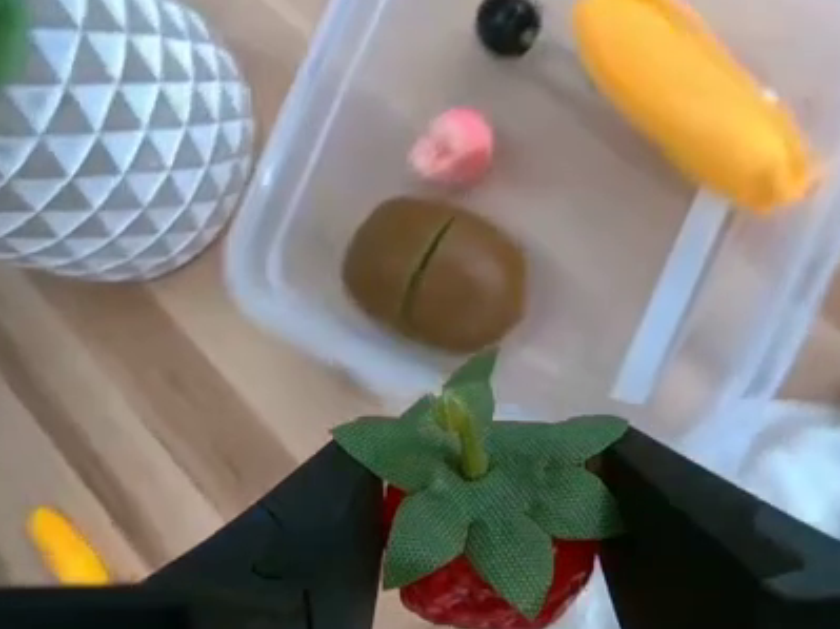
Sliding the camera sideways to get the white patterned plant pot @ (81, 139) out of the shot quickest, which way should it move, right or left?
1: left
2: right

2

Ranking the objects by how close they appear to the image's bottom edge, closest first, does the red strawberry @ (483, 539) rank above the brown ball?
1: yes
2: no

1

Using clock directions with 12 straight ahead, is the white patterned plant pot @ (81, 139) nearer 3 o'clock or 9 o'clock for someone in front of the camera facing it?
1: 3 o'clock
2: 9 o'clock

1

